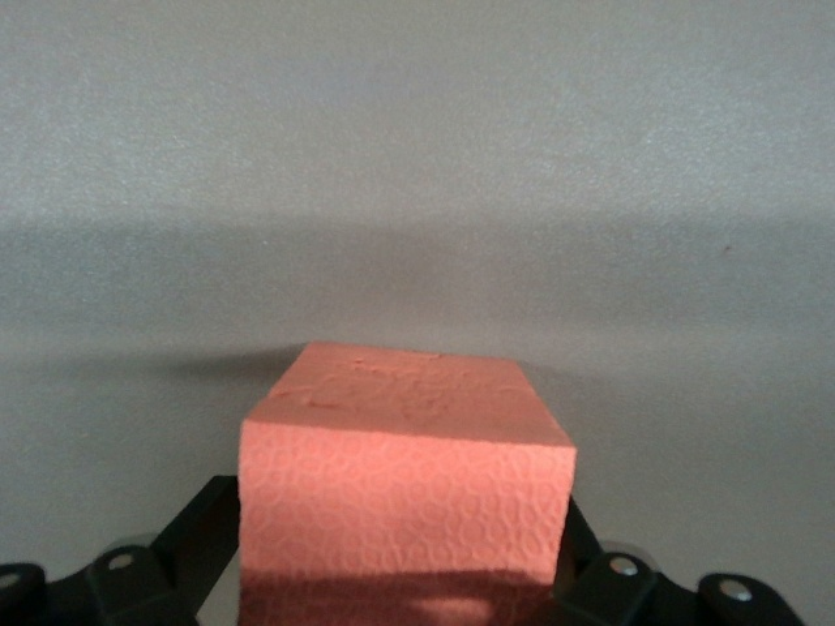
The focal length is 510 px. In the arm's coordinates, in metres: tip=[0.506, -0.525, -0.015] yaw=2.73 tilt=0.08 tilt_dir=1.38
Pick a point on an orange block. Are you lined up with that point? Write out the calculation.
Orange block: at (406, 484)
Going straight down, the gripper lands at: (389, 509)
Error right in the picture ≈ 0.008 m
Error up in the picture ≈ 0.045 m
Picture right, in the arm's axes = (cos(yaw), sin(yaw)) = (cos(2.73), sin(2.73)) = (-0.916, 0.400)
Picture up, in the arm's axes = (-sin(yaw), cos(yaw)) = (-0.400, -0.916)
Move = error right * picture right + error up * picture up = 0.008 * (-0.916, 0.400) + 0.045 * (-0.400, -0.916) = (-0.025, -0.038) m
Target = tip + move = (0.506, -0.525) + (-0.025, -0.038) = (0.481, -0.563) m
Distance to move = sqrt((-0.025)^2 + (-0.038)^2) = 0.045 m
Lined up (within 0.02 m)? 0.045 >= 0.02, so no
